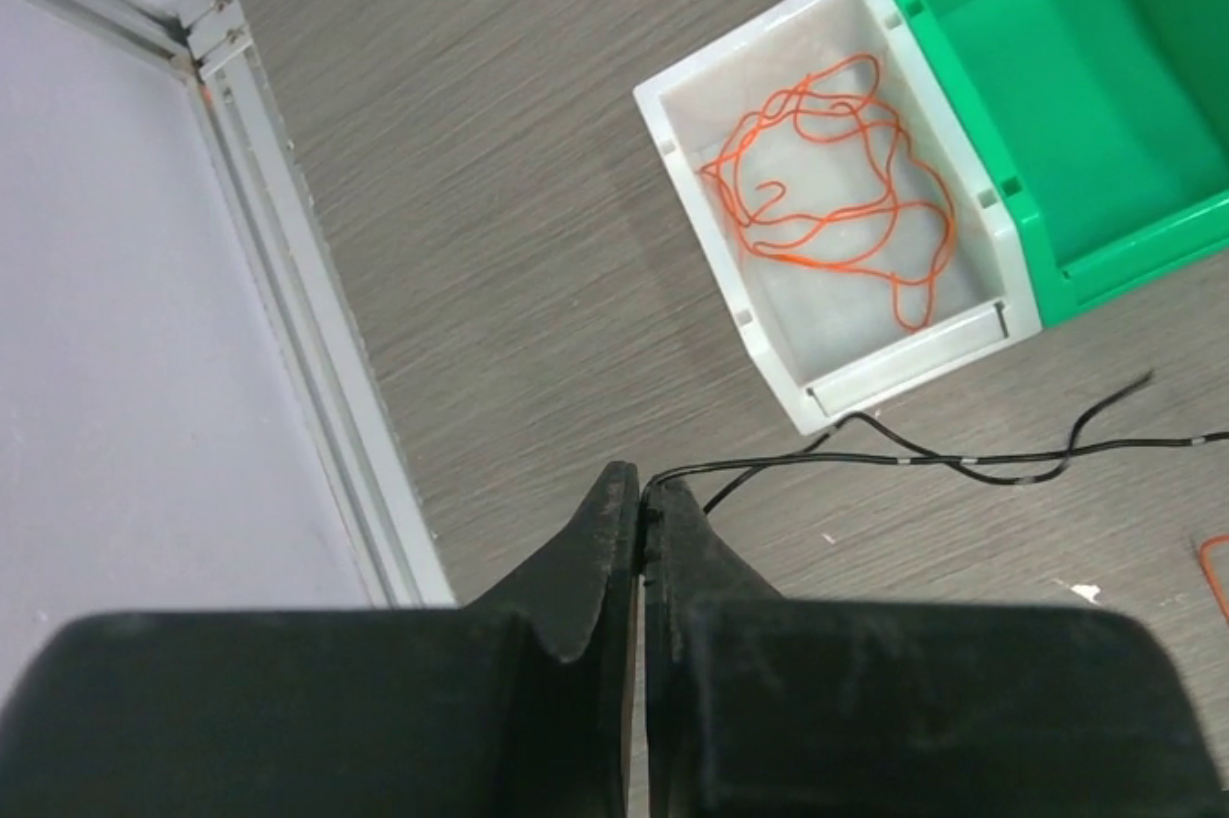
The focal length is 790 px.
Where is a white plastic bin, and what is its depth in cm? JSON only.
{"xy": [830, 346], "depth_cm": 41.3}
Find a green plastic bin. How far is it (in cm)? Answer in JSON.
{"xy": [1138, 72], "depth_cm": 37.6}
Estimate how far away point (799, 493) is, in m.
0.42
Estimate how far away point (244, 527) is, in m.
0.48
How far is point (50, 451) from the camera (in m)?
0.39
